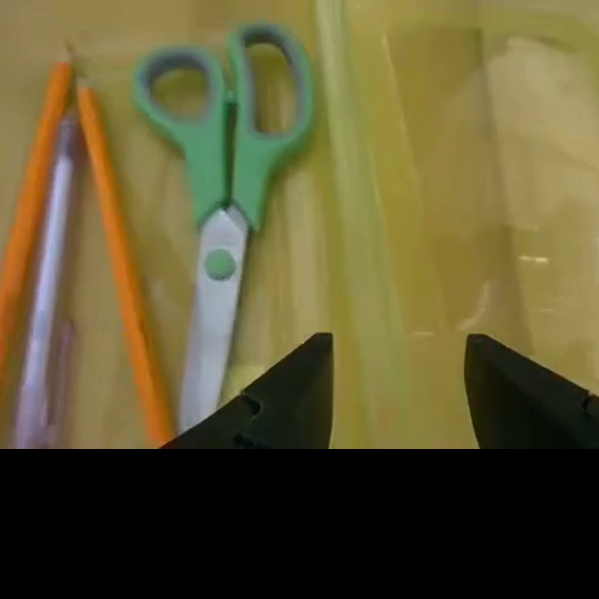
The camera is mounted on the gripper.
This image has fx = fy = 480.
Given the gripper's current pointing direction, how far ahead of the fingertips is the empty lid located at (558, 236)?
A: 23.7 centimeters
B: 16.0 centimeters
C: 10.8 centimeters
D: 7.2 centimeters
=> D
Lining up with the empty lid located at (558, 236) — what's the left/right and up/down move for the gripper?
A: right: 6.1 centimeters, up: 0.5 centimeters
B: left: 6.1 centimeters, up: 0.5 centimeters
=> A
